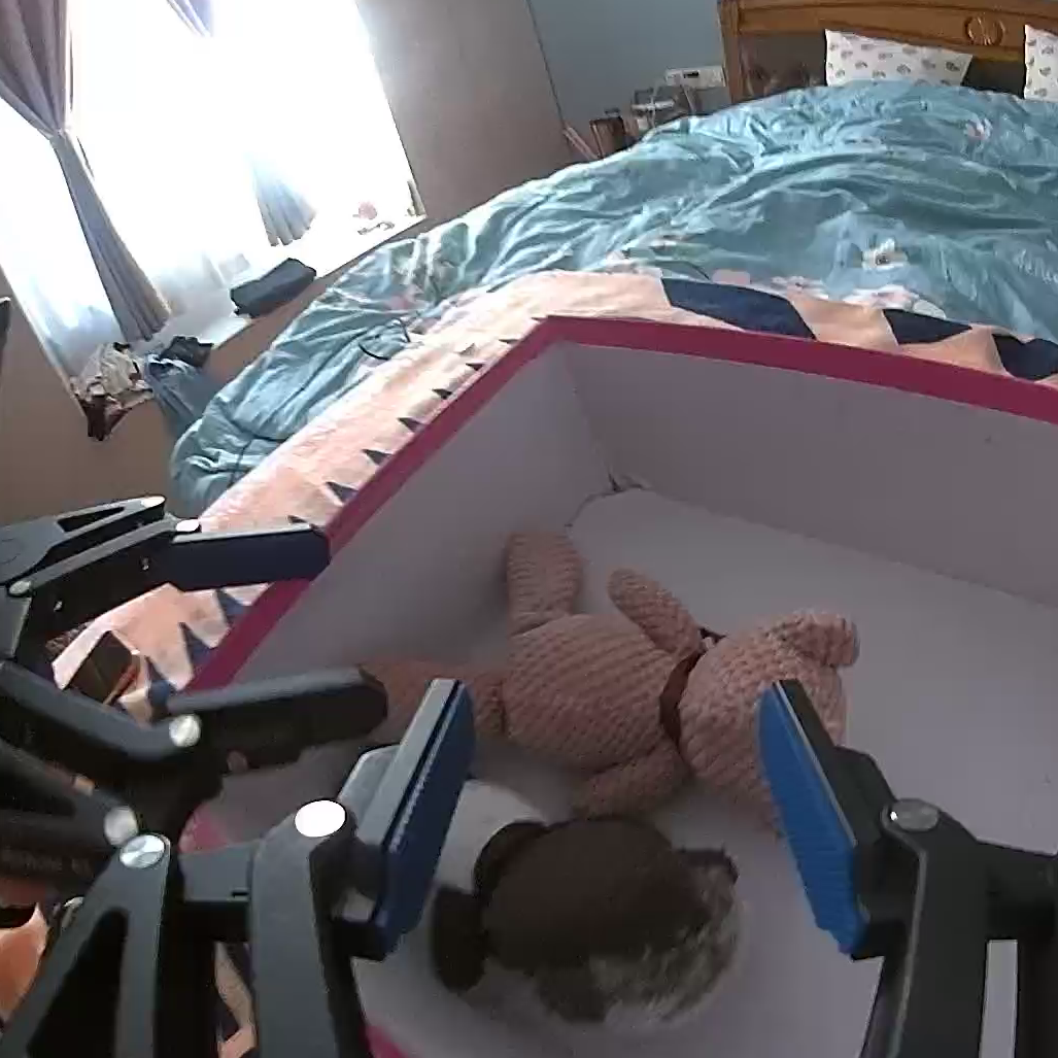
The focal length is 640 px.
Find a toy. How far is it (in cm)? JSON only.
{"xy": [641, 700], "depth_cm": 19.9}
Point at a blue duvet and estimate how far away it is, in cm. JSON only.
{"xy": [1053, 220], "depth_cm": 70.3}
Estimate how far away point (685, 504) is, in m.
0.313
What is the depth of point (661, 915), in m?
0.135
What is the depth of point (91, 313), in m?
1.533
